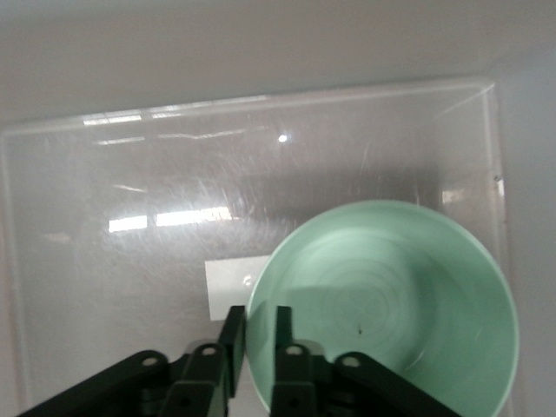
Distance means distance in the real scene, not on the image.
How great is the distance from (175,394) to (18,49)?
140mm

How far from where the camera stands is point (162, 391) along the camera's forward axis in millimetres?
107

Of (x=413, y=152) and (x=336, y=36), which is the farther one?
(x=413, y=152)

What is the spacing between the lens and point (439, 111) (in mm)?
192

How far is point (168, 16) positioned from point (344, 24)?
6.6 centimetres

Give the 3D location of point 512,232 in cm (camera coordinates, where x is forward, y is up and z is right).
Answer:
(19.0, -1.2, 13.2)

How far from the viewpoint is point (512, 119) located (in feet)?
0.603

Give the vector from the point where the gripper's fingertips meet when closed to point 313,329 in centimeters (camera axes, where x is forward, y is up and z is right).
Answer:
(2.8, -0.5, 2.9)

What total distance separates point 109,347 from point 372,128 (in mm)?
203

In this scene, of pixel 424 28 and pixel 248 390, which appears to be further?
pixel 248 390

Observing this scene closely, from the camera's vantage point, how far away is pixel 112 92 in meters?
0.175

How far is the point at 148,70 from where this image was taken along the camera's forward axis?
6.10 inches

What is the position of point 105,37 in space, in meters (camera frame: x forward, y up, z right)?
(0.127, 0.066, -0.066)

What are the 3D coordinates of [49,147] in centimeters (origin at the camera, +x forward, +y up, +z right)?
(19.9, 3.9, -13.8)

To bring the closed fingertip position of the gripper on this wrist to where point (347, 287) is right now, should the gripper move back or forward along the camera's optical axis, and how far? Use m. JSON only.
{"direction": "forward", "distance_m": 0.026}

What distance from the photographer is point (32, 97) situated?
172 mm

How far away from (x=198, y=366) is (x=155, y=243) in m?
0.106

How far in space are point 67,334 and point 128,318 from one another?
0.128ft

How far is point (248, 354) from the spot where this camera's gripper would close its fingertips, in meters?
0.015

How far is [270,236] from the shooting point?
196mm

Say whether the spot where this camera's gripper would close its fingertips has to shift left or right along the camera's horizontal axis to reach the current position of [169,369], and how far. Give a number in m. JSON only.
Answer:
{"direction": "left", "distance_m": 0.027}

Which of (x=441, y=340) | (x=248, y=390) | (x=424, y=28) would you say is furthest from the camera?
(x=248, y=390)

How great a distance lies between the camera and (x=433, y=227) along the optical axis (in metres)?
0.154

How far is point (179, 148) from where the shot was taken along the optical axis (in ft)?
0.647

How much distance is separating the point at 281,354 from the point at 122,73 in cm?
14.2

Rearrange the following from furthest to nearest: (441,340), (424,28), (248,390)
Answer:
(248,390)
(441,340)
(424,28)

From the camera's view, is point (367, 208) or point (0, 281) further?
point (0, 281)
